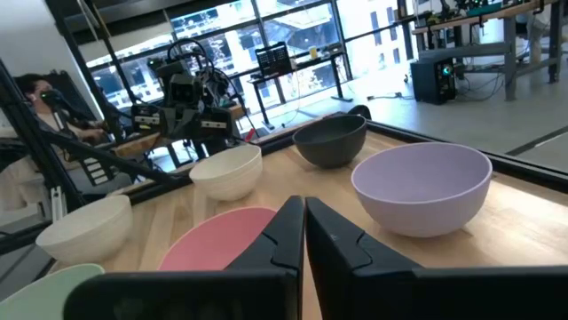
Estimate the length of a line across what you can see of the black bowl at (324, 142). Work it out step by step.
True span ≈ 13.1 cm
Edges: (299, 151), (365, 134)
Span in the image = √((365 − 299)² + (151 − 134)²) = 68 px
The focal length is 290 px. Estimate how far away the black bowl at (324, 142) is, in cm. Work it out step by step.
Depth = focal length × true span / span in the image = 290 × 13.1 / 68 = 55.9 cm
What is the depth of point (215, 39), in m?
4.57
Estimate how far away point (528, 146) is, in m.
2.02
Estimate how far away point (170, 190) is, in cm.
73.2
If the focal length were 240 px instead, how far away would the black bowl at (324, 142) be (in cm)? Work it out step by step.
Depth = focal length × true span / span in the image = 240 × 13.1 / 68 = 46.2 cm
